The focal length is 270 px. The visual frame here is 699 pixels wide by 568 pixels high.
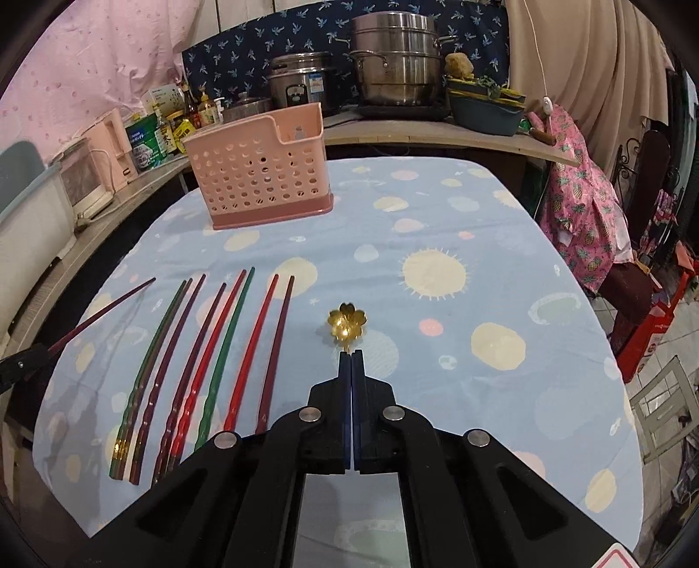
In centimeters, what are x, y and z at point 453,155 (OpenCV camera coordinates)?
(26.0, -35.1, 59.0)

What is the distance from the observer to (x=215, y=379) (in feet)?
0.627

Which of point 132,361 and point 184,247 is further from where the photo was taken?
point 184,247

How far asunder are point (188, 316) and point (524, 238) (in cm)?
39.3

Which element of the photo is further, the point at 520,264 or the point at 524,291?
the point at 520,264

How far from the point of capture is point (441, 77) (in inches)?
24.46

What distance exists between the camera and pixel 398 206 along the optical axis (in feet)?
1.142

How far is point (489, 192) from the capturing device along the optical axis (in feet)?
1.211

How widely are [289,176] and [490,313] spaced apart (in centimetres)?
27.9

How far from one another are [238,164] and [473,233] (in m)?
0.304

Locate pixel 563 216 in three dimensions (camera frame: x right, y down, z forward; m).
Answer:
(0.643, -0.232, 0.608)

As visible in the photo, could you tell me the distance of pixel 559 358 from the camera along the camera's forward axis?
16.8 centimetres

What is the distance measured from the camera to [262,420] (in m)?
0.167

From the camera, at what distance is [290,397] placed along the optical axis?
0.180m

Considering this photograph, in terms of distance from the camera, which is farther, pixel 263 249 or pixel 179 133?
pixel 179 133

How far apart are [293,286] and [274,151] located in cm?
17.4

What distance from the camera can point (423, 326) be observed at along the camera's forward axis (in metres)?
0.210
